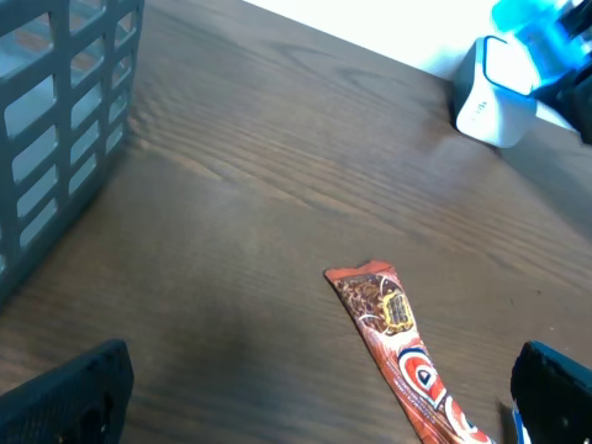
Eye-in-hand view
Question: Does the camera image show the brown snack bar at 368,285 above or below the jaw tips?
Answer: above

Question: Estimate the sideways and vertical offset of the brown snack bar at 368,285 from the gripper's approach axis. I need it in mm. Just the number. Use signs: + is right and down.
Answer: (33, 83)

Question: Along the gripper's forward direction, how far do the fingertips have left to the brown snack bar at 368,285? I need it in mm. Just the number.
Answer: 152

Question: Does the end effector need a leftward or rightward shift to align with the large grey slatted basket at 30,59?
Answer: left

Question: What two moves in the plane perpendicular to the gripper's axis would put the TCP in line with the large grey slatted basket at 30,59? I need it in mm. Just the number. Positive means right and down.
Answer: (-94, -63)

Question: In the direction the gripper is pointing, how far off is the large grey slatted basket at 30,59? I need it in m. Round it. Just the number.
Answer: 0.07

